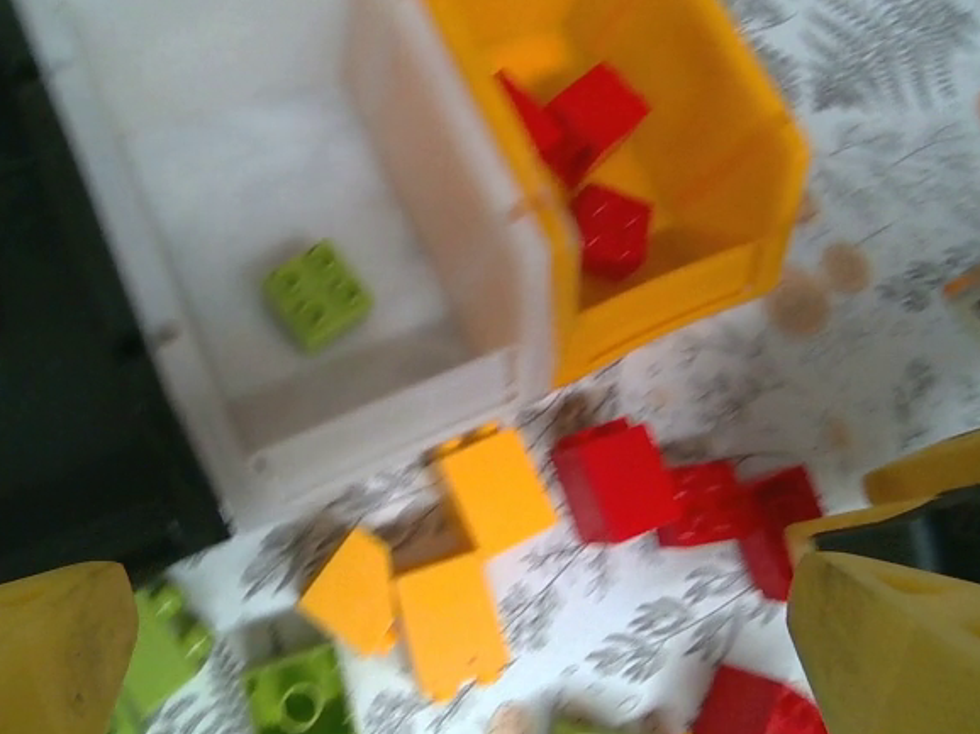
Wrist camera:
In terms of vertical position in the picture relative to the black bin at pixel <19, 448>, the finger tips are further down.
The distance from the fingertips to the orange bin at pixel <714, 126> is 24.5 centimetres.
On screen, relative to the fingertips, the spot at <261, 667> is lower.
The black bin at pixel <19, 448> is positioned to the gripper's left.
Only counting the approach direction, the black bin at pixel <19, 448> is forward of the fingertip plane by 12.1 centimetres.
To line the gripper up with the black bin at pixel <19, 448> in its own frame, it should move 15.3 centimetres to the left and 6.1 centimetres down.
